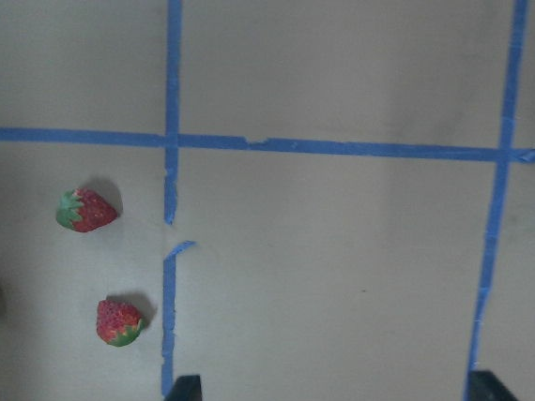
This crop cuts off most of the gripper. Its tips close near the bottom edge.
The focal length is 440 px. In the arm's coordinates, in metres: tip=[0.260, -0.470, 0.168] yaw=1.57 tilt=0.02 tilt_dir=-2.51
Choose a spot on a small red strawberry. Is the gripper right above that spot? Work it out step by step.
Small red strawberry: at (84, 211)
Spot straight below the gripper: (320, 281)
Offset right in the picture ≈ -0.164 m
Offset up in the picture ≈ 0.060 m
Picture right, in the arm's axes = (cos(yaw), sin(yaw)) = (cos(1.57), sin(1.57)) = (0.001, 1.000)
Picture up, in the arm's axes = (-sin(yaw), cos(yaw)) = (-1.000, 0.001)
Move = offset right × picture right + offset up × picture up = -0.164 × (0.001, 1.000) + 0.060 × (-1.000, 0.001) = (-0.060, -0.164) m
Target = tip + move = (0.260, -0.470) + (-0.060, -0.164) = (0.200, -0.634) m
Distance to move = √((-0.060)² + (-0.164)²) = 0.175 m
Lined up (within 0.02 m)? 0.175 ≥ 0.02, so no
